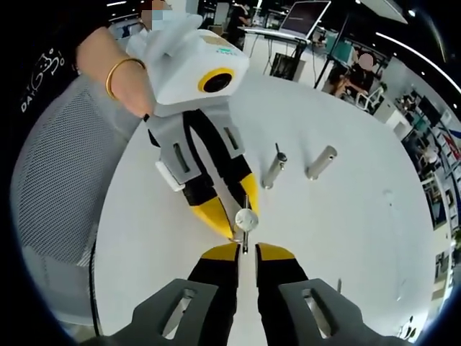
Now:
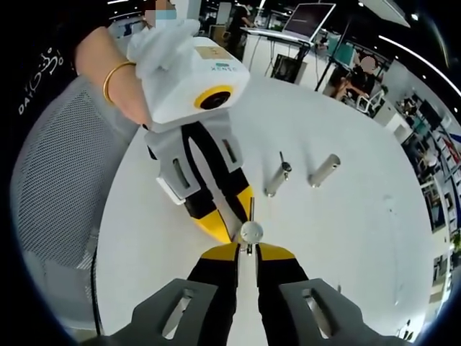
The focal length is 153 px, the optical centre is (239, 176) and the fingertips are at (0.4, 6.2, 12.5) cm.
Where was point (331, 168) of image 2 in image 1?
[328, 159]
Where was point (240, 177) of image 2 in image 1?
[242, 164]
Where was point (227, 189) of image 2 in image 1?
[229, 176]
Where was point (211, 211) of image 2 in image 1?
[211, 198]
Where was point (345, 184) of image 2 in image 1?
[343, 176]
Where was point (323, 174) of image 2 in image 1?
[320, 165]
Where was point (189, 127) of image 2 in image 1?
[190, 114]
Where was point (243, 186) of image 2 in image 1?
[246, 173]
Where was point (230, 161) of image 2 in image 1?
[232, 148]
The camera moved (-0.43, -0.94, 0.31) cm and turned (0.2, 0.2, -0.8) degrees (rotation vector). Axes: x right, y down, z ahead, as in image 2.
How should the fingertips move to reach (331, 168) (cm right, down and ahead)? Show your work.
Match in image 1: (328, 159)
Lens distortion: too large to triangulate
Depth ≈ 18.9 cm
Right of the camera ≈ 12.9 cm
Down from the camera ≈ -1.1 cm
From the fingertips = (right, down, depth) - fingertips = (12.9, -1.1, 18.9) - (0.4, 6.2, 12.5) = (12.5, -7.3, 6.4) cm
Between the fingers? no
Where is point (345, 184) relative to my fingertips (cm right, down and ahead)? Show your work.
Match in image 1: (343, 176)
Lens distortion: too large to triangulate
Depth ≈ 24.9 cm
Right of the camera ≈ 20.6 cm
Down from the camera ≈ 1.6 cm
From the fingertips = (right, down, depth) - fingertips = (20.6, 1.6, 24.9) - (0.4, 6.2, 12.5) = (20.2, -4.6, 12.4) cm
Between the fingers? no
